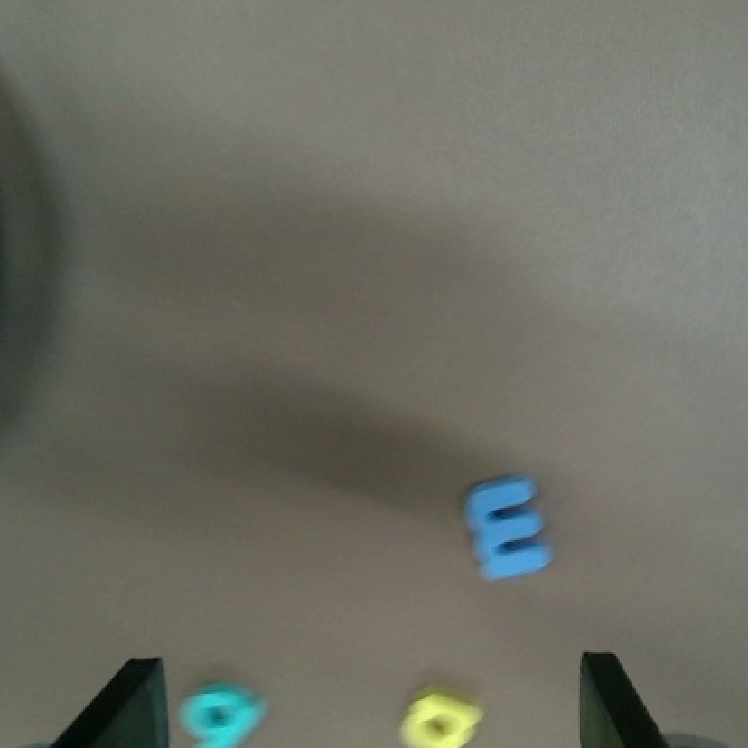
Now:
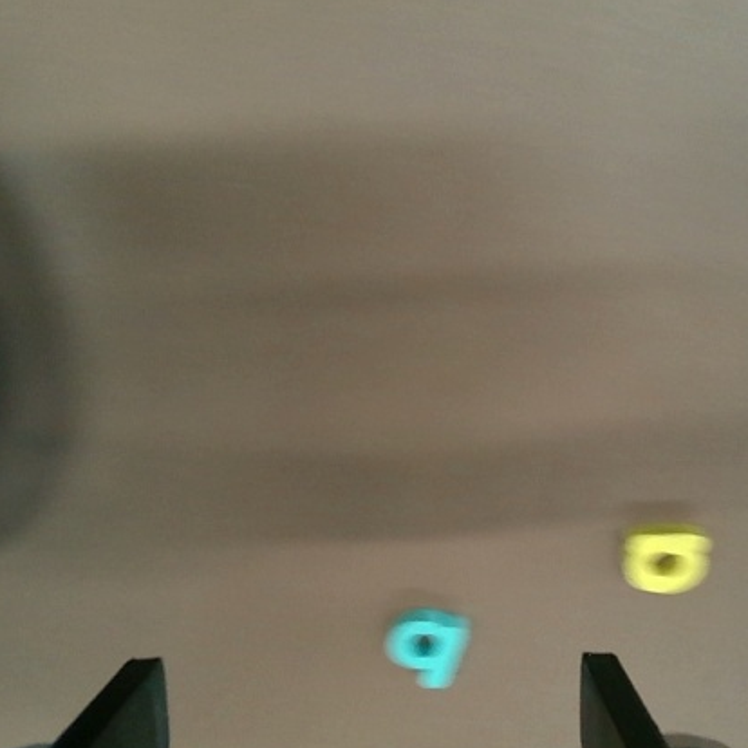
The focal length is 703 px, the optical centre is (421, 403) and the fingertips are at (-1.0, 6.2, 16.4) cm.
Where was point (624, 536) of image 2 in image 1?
[414, 698]
